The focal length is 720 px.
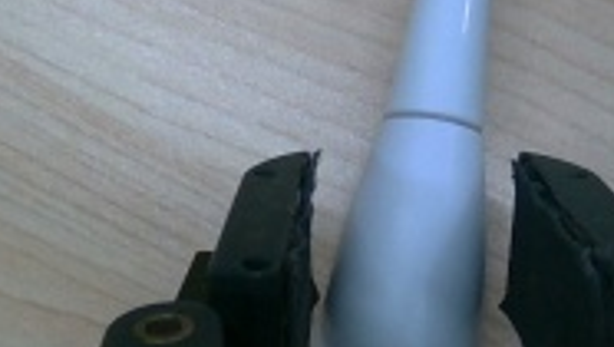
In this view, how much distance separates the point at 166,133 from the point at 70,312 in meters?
0.035

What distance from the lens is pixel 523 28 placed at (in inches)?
4.97

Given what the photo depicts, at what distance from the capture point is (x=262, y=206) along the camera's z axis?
8.4 cm

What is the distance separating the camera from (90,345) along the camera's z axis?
0.124 metres

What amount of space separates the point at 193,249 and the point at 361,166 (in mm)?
32

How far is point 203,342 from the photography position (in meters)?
0.068

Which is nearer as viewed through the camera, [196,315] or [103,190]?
[196,315]

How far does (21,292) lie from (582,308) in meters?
0.095

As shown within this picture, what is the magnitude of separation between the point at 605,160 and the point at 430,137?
0.160 feet

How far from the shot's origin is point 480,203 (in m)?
0.089

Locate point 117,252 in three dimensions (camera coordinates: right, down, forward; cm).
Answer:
(-3.3, 1.4, 12.6)

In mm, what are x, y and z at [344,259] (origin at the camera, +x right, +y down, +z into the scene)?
(5, 11, 90)

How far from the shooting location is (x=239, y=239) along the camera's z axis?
0.078m

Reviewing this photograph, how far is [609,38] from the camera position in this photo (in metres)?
0.124

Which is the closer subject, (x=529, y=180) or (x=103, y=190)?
(x=529, y=180)

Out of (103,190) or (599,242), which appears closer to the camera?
(599,242)

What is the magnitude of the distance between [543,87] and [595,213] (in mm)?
50

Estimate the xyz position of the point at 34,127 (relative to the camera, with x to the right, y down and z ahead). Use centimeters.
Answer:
(-4.9, -0.8, 13.2)

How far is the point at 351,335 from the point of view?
0.283 feet

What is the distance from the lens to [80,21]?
0.442 feet

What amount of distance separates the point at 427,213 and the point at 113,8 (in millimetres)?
78
